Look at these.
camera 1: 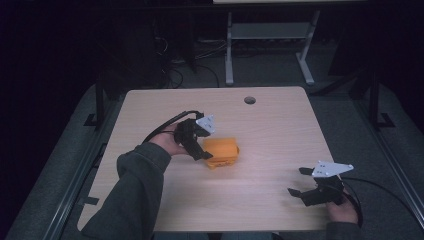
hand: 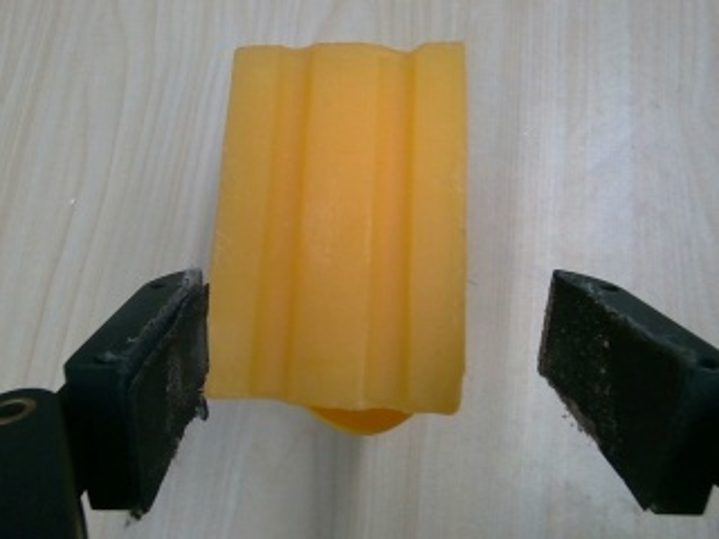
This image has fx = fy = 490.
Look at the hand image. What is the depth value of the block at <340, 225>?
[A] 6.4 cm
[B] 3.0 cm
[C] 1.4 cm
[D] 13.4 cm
[D]
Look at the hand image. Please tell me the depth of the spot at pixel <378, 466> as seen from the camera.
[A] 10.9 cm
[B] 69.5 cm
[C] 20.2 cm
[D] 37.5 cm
[C]
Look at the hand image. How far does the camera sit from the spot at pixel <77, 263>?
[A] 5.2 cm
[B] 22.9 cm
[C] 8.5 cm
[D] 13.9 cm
[B]
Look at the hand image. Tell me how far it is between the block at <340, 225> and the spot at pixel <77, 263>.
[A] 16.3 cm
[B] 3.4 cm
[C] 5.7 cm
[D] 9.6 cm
[A]
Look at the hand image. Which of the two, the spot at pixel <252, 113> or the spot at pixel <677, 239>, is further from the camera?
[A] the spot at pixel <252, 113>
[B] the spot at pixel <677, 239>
[B]
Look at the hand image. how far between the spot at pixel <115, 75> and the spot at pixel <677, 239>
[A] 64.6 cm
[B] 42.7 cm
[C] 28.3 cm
[C]
